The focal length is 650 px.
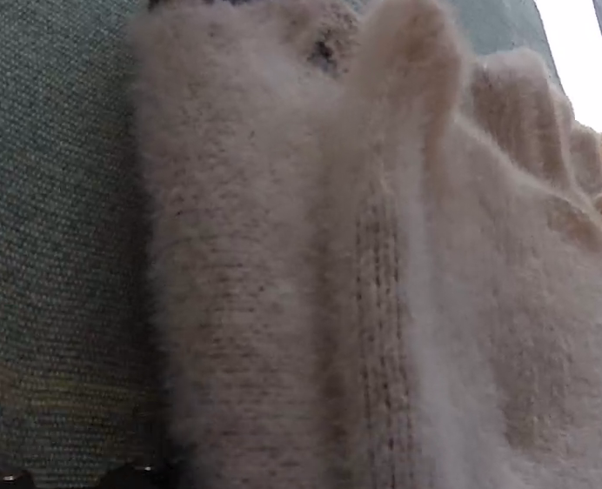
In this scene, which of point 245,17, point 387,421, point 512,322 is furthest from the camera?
point 512,322

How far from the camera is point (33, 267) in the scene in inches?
4.59

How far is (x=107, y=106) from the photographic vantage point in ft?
0.45

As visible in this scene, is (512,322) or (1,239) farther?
(512,322)

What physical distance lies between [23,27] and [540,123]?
0.712 ft

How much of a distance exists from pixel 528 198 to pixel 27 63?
16.2cm

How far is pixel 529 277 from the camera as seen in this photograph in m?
0.20

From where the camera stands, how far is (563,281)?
0.21m

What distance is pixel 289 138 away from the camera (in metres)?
0.12

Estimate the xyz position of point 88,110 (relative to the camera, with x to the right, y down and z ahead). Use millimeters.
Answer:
(-47, -29, 134)

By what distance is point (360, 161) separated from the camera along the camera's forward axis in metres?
0.12

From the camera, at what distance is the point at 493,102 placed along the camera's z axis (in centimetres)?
24.8

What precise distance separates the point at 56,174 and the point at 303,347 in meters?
0.06

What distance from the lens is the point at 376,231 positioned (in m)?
0.11

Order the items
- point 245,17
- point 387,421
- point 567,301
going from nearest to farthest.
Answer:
1. point 387,421
2. point 245,17
3. point 567,301

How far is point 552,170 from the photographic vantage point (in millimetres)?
272

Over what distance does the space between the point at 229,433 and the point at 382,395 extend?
0.03m

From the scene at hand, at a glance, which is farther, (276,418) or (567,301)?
(567,301)

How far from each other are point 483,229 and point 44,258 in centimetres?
12.1

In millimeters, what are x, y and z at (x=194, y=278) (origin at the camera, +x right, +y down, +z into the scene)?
(-19, 6, 114)

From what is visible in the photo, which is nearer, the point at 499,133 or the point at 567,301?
the point at 567,301

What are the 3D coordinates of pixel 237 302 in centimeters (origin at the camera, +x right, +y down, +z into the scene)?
(-1.1, 1.0, 11.3)

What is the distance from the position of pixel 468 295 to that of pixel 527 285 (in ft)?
0.12
